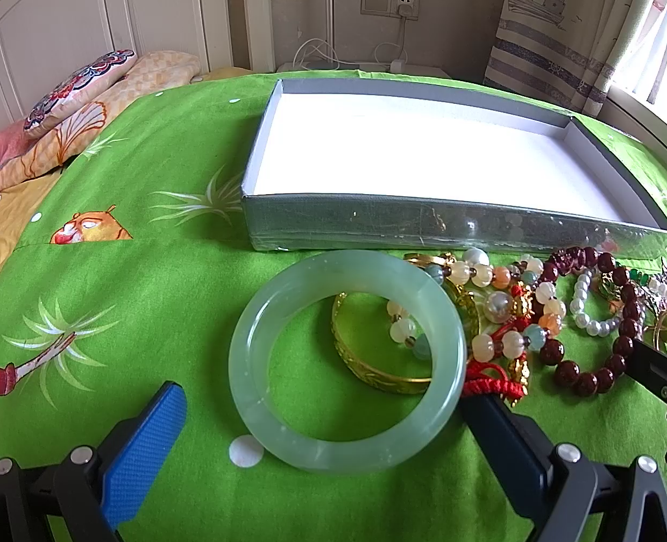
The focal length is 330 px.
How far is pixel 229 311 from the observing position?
0.438 feet

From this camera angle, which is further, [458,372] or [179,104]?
[179,104]

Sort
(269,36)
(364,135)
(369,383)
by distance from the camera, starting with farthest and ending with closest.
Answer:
(269,36)
(364,135)
(369,383)

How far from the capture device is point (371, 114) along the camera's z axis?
25.2cm

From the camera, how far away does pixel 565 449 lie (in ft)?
0.20

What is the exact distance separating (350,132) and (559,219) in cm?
15.5

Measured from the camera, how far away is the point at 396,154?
0.21m

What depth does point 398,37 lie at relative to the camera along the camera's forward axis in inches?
32.34

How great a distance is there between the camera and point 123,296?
136 millimetres

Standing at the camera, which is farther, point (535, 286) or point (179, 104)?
point (179, 104)

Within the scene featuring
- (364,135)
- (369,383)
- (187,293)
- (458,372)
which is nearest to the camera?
(458,372)

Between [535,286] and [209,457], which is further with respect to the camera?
[535,286]

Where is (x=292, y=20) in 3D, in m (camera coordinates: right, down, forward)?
(-0.112, -0.744, 0.771)

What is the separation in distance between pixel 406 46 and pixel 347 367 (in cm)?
105.8

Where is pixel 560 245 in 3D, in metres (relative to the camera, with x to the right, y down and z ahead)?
(0.126, -0.016, 0.154)

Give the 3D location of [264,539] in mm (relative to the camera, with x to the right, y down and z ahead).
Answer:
(-22, 85, 78)

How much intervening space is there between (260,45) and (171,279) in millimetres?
946

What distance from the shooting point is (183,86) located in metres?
0.33

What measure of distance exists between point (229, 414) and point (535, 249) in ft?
0.55

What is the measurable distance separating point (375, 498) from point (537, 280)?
4.66 inches

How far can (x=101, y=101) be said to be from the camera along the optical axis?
1.819ft

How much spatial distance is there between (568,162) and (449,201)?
8.05 inches

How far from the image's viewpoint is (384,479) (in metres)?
0.09
